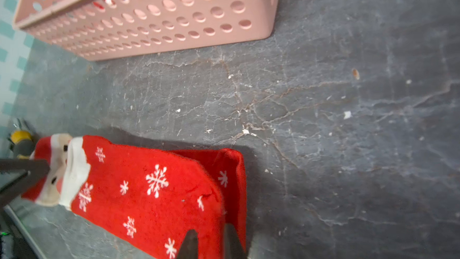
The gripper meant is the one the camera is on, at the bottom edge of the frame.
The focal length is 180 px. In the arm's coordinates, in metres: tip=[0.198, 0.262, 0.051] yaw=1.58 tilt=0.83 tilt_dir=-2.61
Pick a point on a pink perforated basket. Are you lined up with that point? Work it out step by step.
Pink perforated basket: pixel (102, 24)
Going straight down, the gripper lands at: (221, 236)
Gap right in the image ≈ -0.100 m
Gap up in the image ≈ 0.161 m
Image right, in the arm's axes = (cos(yaw), sin(yaw)) = (cos(1.58), sin(1.58)) = (-0.009, 1.000)
Image up, in the arm's axes = (-sin(yaw), cos(yaw)) = (-1.000, -0.009)
Move = gap right × image right + gap up × image up = -0.100 × (-0.009, 1.000) + 0.161 × (-1.000, -0.009) = (-0.160, -0.101) m
New position = tip + move = (0.198, 0.262) + (-0.160, -0.101) = (0.038, 0.161) m
Distance to move = √((-0.160)² + (-0.101)²) = 0.189 m
Lined up (within 0.02 m)? 0.189 ≥ 0.02, so no
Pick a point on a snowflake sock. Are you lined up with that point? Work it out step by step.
Snowflake sock: pixel (149, 195)
Going straight down, the gripper lands at: (221, 236)
Gap right in the image ≈ -0.071 m
Gap up in the image ≈ 0.021 m
Image right, in the arm's axes = (cos(yaw), sin(yaw)) = (cos(1.58), sin(1.58)) = (-0.009, 1.000)
Image up, in the arm's axes = (-sin(yaw), cos(yaw)) = (-1.000, -0.009)
Move = gap right × image right + gap up × image up = -0.071 × (-0.009, 1.000) + 0.021 × (-1.000, -0.009) = (-0.020, -0.071) m
New position = tip + move = (0.198, 0.262) + (-0.020, -0.071) = (0.178, 0.191) m
Distance to move = √((-0.020)² + (-0.071)²) = 0.074 m
Lined up (within 0.02 m)? 0.074 ≥ 0.02, so no
